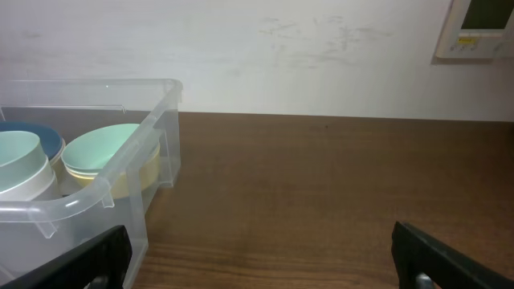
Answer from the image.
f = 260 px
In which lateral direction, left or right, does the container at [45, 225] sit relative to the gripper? left
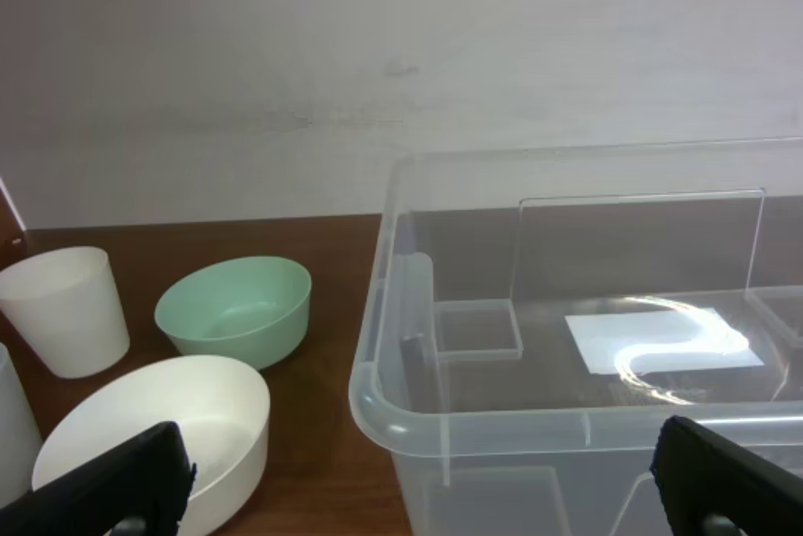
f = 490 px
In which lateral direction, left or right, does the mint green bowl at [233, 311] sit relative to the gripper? left
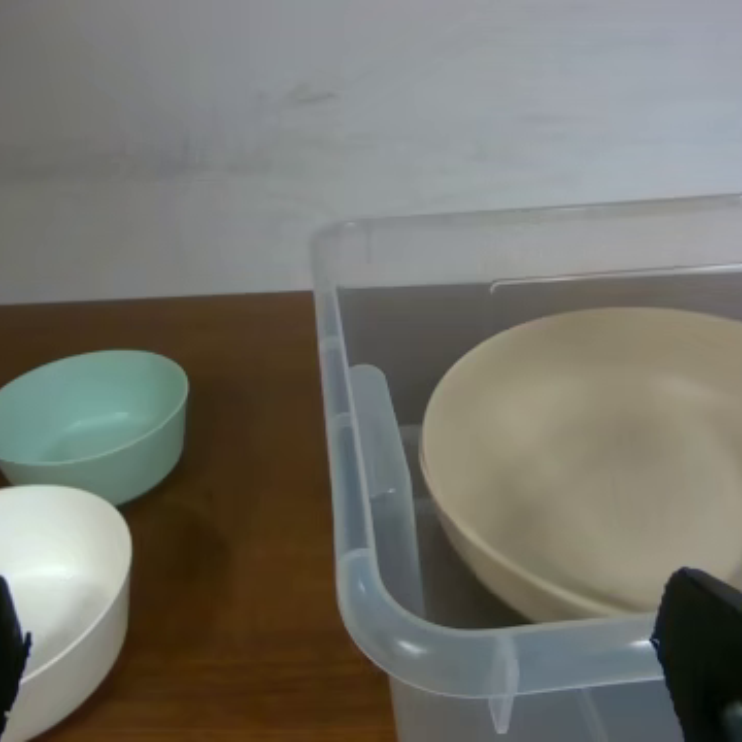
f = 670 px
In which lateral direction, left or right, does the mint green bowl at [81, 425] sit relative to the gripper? left
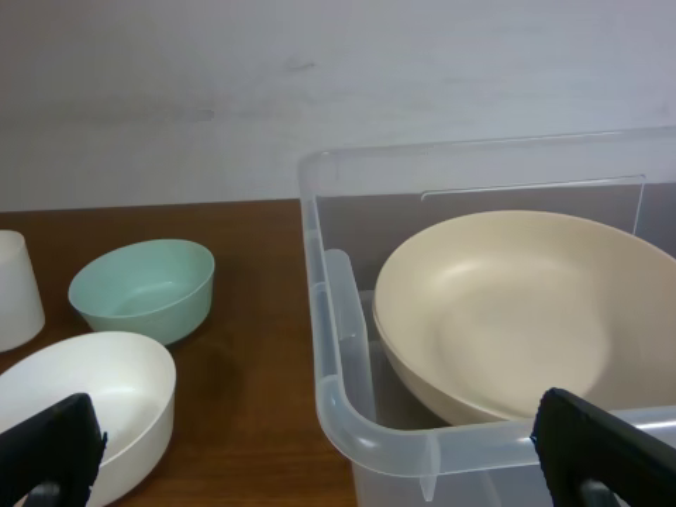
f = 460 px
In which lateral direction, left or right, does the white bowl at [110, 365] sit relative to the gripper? left
